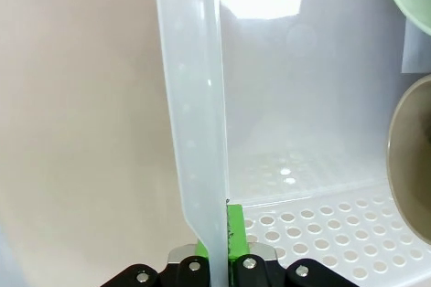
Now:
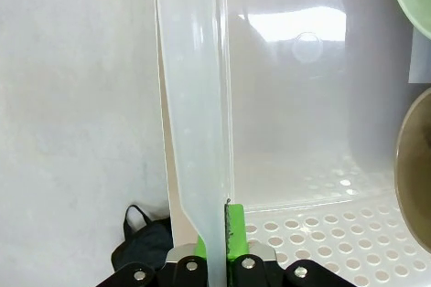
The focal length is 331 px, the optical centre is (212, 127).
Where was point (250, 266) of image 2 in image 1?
on the gripper
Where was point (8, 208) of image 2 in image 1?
out of view
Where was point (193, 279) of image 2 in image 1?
on the gripper
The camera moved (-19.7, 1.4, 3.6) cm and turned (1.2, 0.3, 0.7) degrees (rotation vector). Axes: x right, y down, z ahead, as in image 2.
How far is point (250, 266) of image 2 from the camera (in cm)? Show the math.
Same point in image 1: it moves with the camera, so can't triangulate
Depth ≈ 10.1 cm
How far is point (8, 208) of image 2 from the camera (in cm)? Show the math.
Same point in image 1: out of view, so can't triangulate
Depth ≈ 139.0 cm
